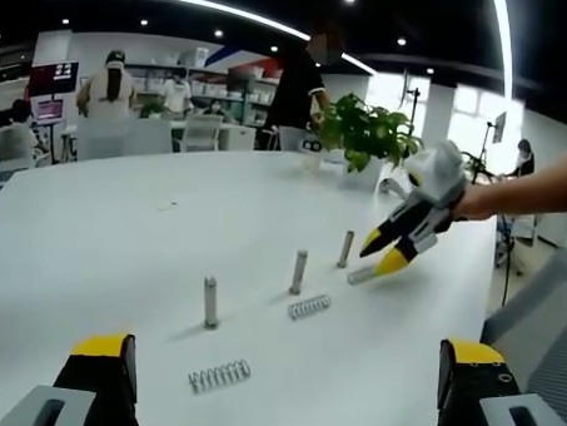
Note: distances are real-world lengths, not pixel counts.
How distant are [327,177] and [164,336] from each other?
0.898m

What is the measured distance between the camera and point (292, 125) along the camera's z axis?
169.3 centimetres

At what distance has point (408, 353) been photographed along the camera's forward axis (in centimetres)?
23.2

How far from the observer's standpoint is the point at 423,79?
439.2 centimetres

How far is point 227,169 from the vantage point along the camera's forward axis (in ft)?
2.983

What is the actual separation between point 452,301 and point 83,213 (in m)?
0.682

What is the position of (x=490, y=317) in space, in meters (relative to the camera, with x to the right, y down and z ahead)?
(0.320, 0.162, 0.295)

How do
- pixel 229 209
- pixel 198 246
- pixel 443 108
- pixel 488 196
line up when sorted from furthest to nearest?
1. pixel 443 108
2. pixel 229 209
3. pixel 198 246
4. pixel 488 196

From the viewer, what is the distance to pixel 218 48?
460.3cm

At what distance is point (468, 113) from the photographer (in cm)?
389.8

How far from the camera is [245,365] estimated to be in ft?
0.677

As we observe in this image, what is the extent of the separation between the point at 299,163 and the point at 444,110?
467.4cm

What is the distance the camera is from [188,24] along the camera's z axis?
3.974 metres

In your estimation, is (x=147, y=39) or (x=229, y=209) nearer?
(x=229, y=209)

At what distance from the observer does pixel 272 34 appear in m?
4.716

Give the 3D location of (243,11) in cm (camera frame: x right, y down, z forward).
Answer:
(-71.4, -339.9, 350.5)

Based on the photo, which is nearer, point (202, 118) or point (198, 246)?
point (198, 246)

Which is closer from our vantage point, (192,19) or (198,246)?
(198,246)

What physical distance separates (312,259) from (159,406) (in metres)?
0.306

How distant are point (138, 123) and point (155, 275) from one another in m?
0.985

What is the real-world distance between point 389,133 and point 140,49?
16.671 ft

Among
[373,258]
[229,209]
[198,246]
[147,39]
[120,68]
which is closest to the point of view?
[198,246]

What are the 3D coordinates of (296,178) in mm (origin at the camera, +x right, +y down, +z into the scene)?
(43, -120, 915)
